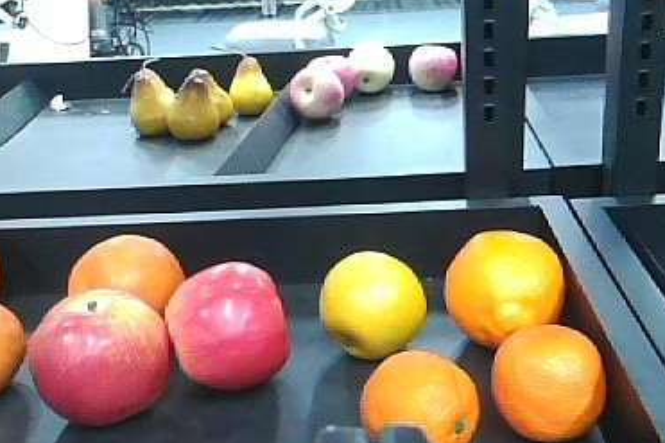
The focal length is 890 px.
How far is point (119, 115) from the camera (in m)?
1.454
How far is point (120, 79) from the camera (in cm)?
155.1
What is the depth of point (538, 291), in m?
0.651
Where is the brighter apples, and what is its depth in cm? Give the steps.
Position in the image: (101, 357)
Edge pixels: (78, 295), (124, 419)
Size in pixels = sqrt((124 - 78)**2 + (419 - 295)**2) = 132 px
Actual size ~ 9.3 cm
Distance = focal length * actual size / size in pixels = 890 * 9.3 / 132 = 62.7 cm
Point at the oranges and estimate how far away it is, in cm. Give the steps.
Position in the image: (422, 404)
Edge pixels: (368, 380), (479, 422)
Size in pixels = sqrt((479 - 368)**2 + (422 - 380)**2) = 119 px
Actual size ~ 7.3 cm
Distance = focal length * actual size / size in pixels = 890 * 7.3 / 119 = 54.6 cm
